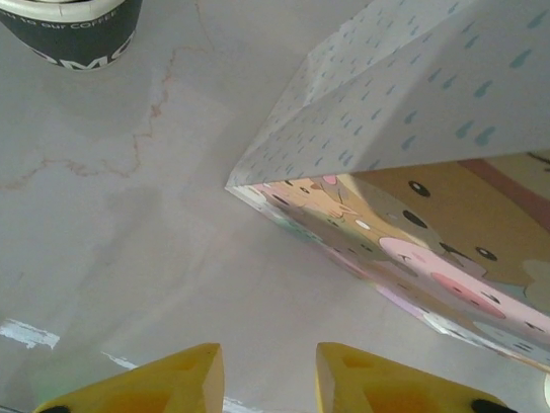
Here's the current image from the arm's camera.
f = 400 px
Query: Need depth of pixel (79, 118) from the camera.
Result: It's about 230 millimetres away.
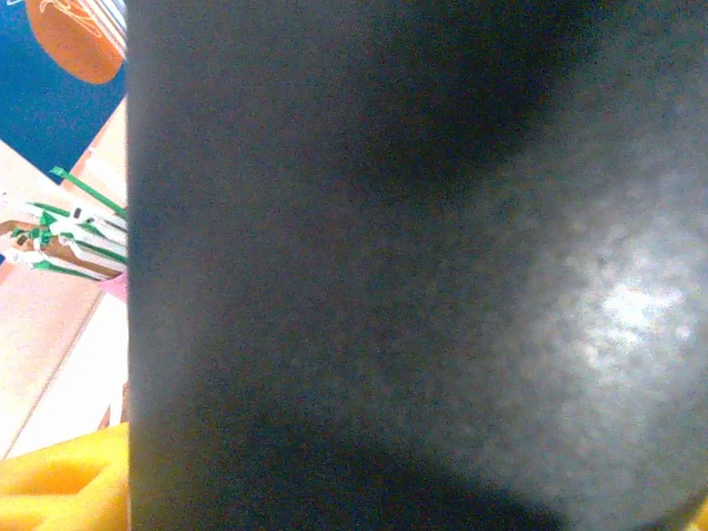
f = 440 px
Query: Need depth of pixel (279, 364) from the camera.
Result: It's about 53 millimetres away.
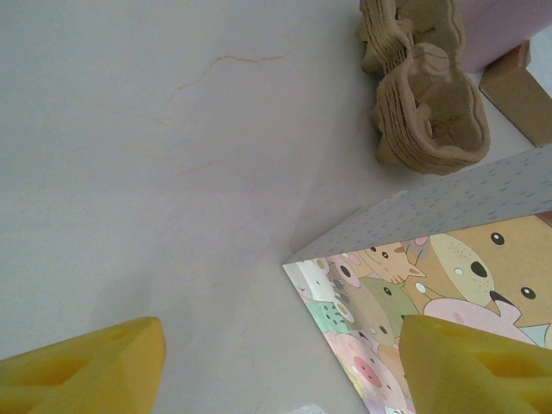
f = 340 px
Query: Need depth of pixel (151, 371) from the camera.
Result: It's about 86 millimetres away.
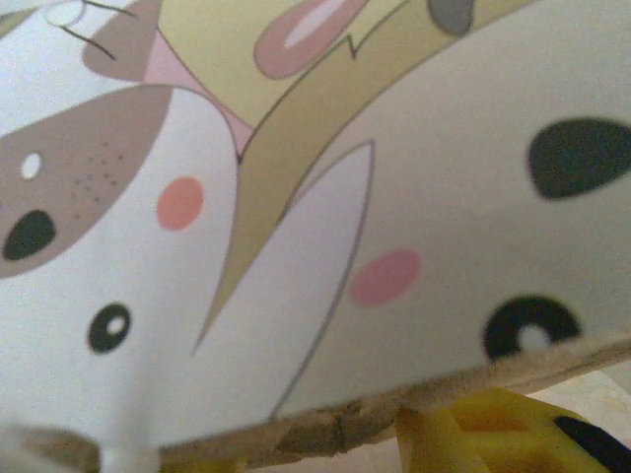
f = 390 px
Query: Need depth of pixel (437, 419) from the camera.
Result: It's about 64 millimetres away.
